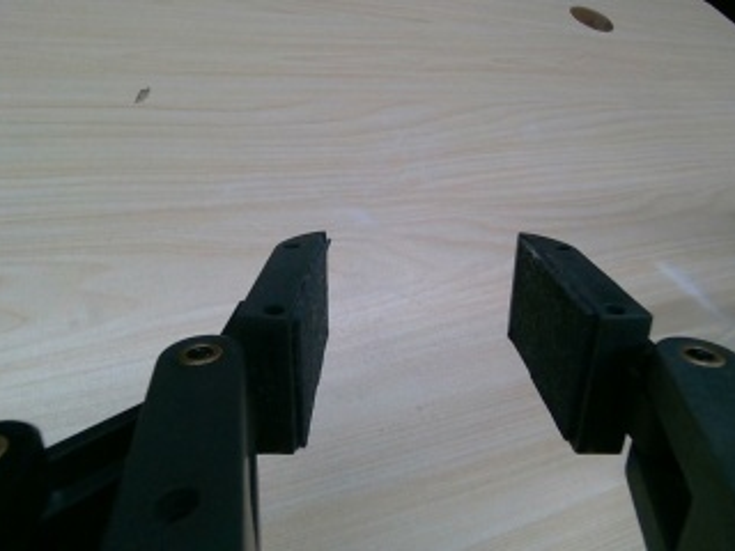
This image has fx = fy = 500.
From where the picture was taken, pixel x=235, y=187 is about 26.4cm away.
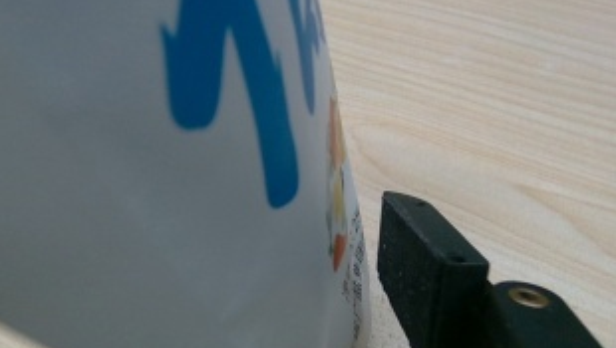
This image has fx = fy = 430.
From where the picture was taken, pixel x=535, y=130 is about 18.8cm away.
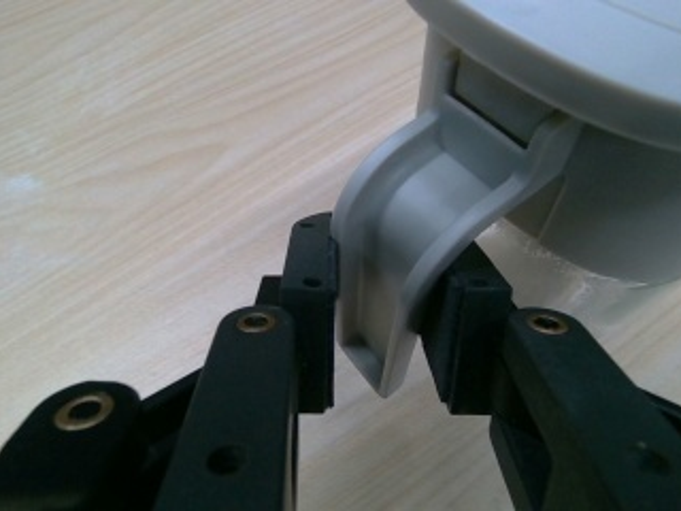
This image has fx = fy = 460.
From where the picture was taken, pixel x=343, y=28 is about 23.9cm away.
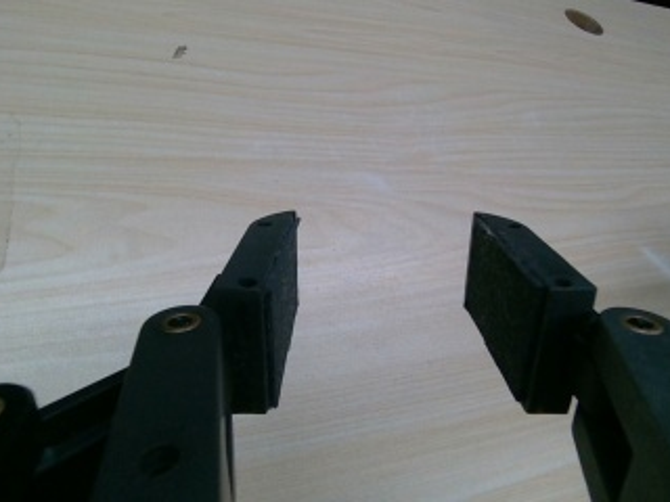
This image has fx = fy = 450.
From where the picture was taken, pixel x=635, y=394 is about 5.9cm away.
